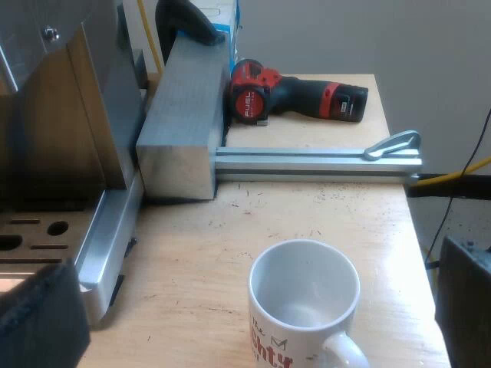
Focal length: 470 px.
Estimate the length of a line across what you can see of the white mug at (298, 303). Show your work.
True size ≈ 7.9 cm
Opposite edges: (248, 303), (358, 303)
Size in pixels = 358 − 248 = 110 px
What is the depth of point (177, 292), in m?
0.46
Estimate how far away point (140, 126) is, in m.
0.55
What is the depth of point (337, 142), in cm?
63.4
